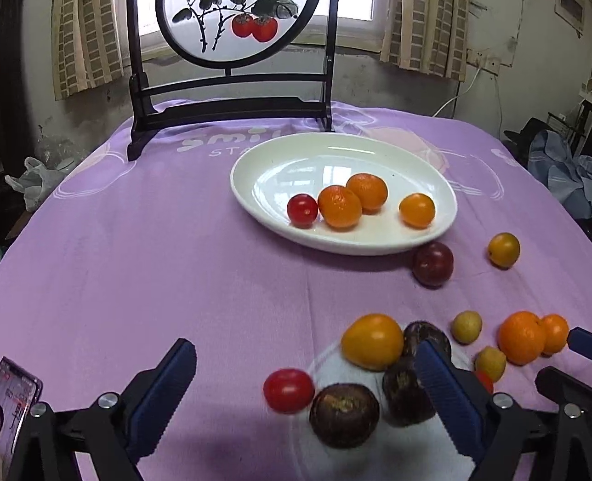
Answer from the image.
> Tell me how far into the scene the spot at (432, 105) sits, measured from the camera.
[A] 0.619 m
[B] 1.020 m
[B]
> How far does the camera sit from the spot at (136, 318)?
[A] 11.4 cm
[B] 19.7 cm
[B]
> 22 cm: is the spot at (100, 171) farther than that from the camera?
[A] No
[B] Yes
[B]
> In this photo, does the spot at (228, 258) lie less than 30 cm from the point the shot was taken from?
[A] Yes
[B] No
[A]
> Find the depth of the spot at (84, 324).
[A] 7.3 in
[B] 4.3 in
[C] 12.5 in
[A]
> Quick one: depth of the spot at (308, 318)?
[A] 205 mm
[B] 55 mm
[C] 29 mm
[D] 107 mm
[A]
